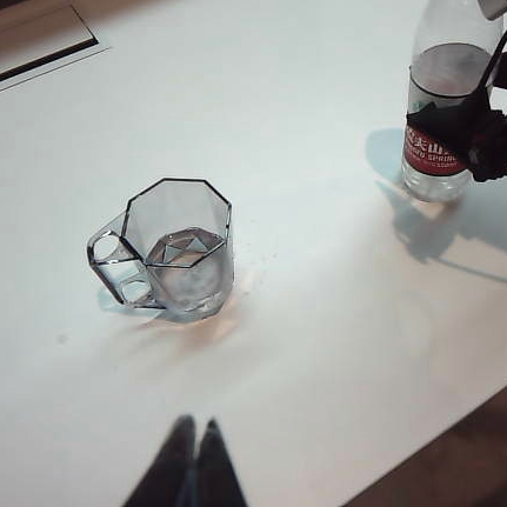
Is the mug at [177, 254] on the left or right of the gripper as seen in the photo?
left
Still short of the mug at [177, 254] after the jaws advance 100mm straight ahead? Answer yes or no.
Yes.
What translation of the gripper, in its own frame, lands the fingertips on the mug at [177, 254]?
Left: 60mm, then down: 171mm, then forward: 335mm.
